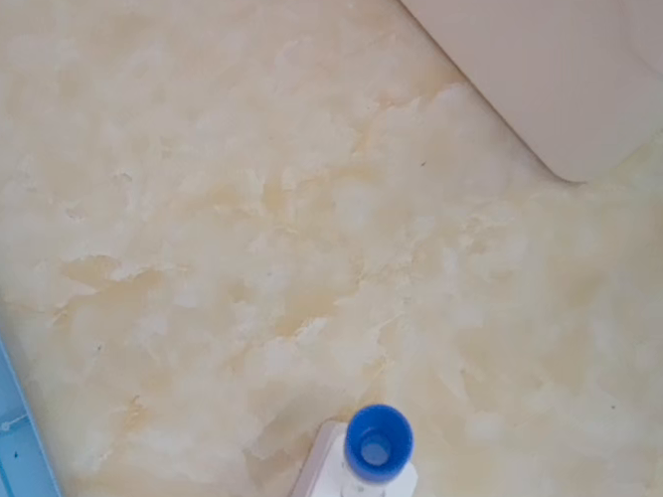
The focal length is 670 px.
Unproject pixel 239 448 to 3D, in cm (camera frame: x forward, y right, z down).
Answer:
(30.3, -4.4, 8.8)

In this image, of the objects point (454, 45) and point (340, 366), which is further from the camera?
point (454, 45)

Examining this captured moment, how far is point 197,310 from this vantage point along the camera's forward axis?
325mm

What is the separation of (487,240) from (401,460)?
21.8cm

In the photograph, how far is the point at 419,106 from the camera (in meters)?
0.38

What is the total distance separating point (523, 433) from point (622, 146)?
0.14m

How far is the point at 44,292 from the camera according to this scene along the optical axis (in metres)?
0.32

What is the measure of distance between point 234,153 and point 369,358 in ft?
0.41

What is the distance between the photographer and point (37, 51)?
1.211 feet

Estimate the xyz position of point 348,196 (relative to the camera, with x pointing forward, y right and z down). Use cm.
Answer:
(35.4, 0.8, -2.4)

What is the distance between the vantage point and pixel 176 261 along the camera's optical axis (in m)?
0.33

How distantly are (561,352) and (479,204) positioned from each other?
0.08 meters

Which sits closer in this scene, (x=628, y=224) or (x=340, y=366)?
(x=340, y=366)

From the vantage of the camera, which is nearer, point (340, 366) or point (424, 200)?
point (340, 366)

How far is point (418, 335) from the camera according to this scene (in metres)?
0.33

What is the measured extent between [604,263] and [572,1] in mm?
131

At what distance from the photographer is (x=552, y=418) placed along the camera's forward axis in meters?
0.32

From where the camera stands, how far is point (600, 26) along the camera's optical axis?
0.27m

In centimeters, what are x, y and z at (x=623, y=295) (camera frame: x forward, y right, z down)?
(34.8, 14.9, 2.4)

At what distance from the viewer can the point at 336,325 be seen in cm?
32.9
